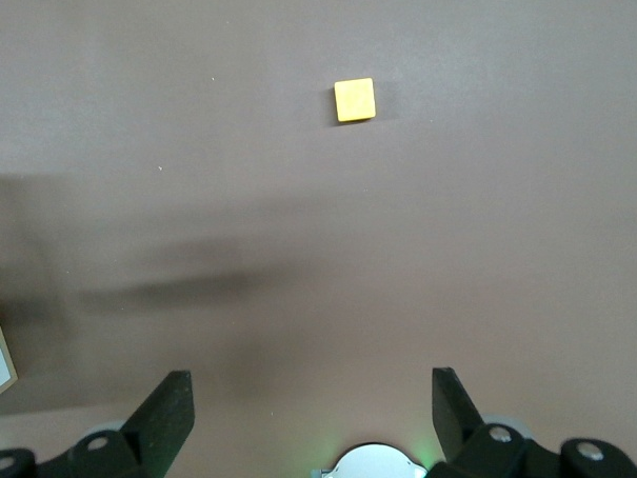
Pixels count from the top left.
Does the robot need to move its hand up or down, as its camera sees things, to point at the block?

It has to go up to point at the block.

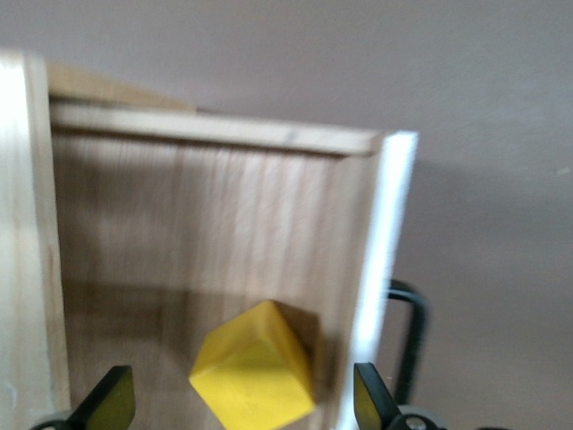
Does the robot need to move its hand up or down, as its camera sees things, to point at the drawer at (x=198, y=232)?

It has to go up to point at the drawer.

